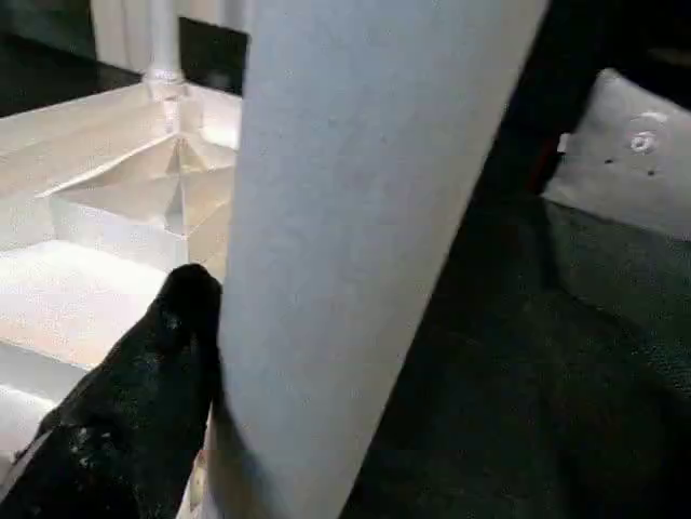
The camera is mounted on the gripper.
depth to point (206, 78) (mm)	815
